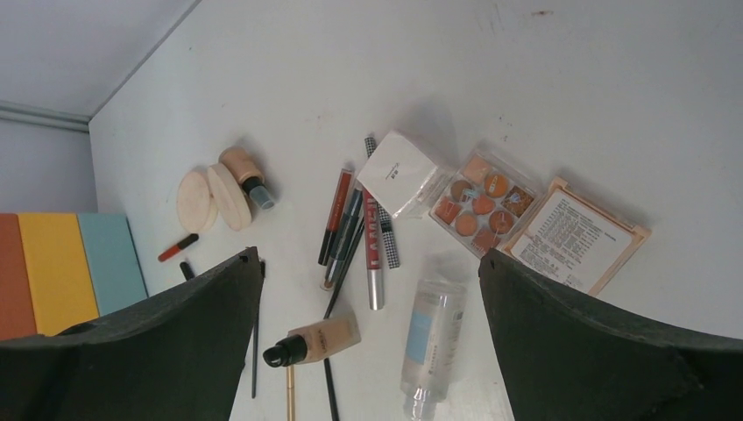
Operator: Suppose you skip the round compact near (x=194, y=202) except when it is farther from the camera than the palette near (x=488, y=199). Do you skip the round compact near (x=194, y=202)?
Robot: No
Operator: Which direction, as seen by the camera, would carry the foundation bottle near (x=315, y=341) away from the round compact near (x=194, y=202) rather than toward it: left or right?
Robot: Right
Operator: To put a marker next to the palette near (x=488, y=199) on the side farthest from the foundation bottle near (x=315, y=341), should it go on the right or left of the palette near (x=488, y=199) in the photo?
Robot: Right
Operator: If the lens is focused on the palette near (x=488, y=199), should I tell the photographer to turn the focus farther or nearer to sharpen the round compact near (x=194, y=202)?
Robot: Farther
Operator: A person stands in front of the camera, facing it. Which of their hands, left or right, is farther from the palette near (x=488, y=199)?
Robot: Right
